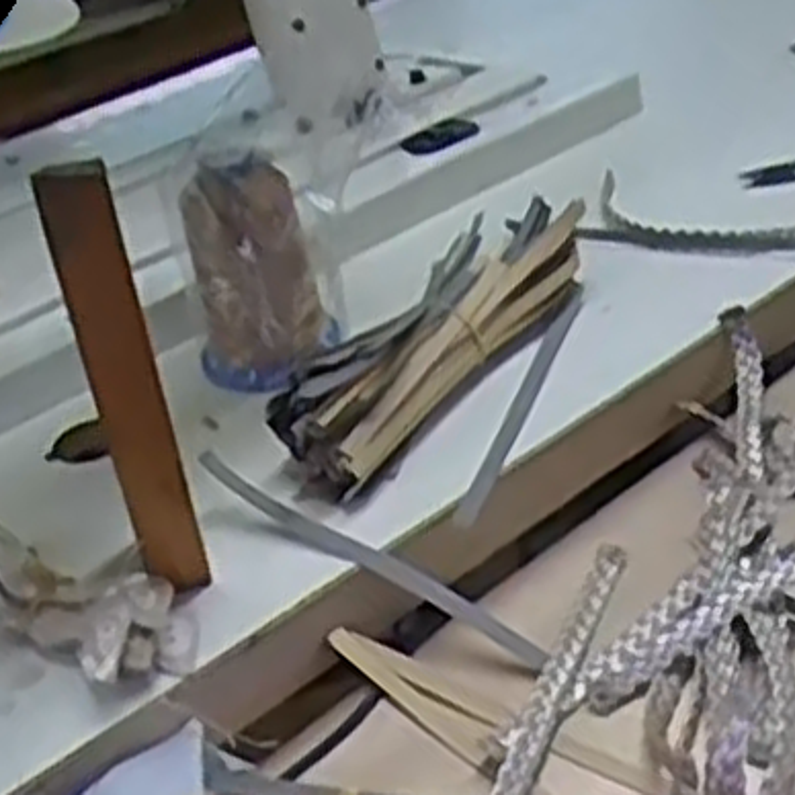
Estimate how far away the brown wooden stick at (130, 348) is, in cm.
51.2
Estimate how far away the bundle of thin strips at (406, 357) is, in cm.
66.9
